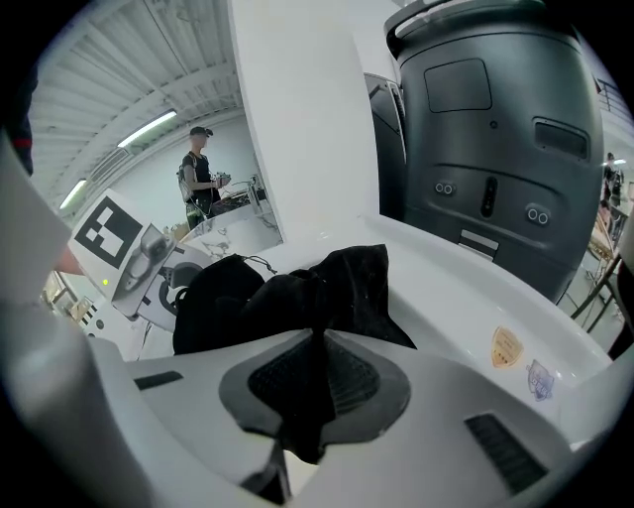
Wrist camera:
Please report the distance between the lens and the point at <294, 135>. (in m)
about 0.215 m
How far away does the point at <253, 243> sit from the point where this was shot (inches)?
about 22.4 in
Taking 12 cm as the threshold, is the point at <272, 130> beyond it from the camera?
yes
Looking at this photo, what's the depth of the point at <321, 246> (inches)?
about 11.0 in
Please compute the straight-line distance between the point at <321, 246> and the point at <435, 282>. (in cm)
about 19.3 cm
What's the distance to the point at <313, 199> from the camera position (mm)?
about 282 mm
